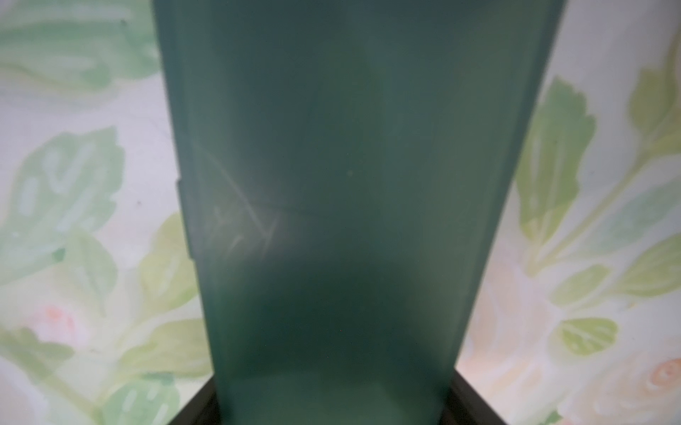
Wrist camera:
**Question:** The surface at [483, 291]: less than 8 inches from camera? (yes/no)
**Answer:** yes

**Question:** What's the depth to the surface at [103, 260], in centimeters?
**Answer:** 8

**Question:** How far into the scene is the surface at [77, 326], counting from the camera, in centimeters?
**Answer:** 8

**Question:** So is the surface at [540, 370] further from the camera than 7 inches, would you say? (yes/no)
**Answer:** no

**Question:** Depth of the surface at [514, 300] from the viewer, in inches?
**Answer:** 4

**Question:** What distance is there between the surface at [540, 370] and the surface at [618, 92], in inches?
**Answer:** 5

